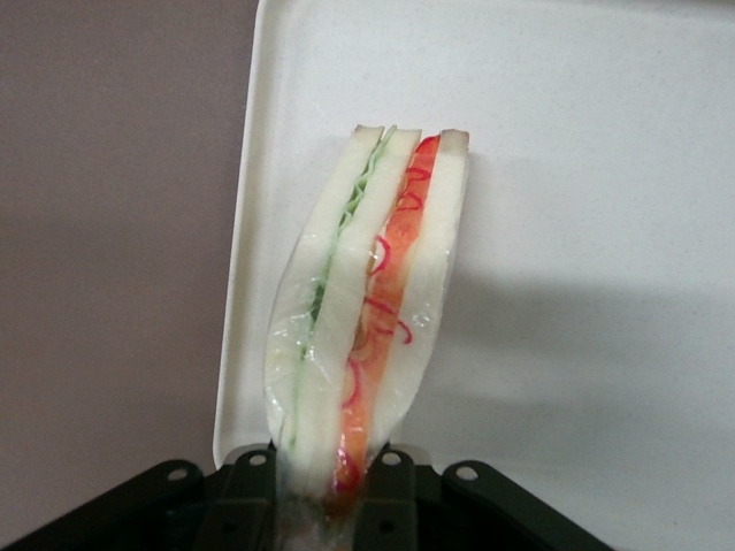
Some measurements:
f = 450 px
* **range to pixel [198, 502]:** 10.7 cm
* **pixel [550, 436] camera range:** 21.2 cm
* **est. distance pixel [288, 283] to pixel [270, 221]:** 8.5 cm
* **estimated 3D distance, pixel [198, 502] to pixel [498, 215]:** 15.8 cm
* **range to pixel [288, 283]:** 13.5 cm
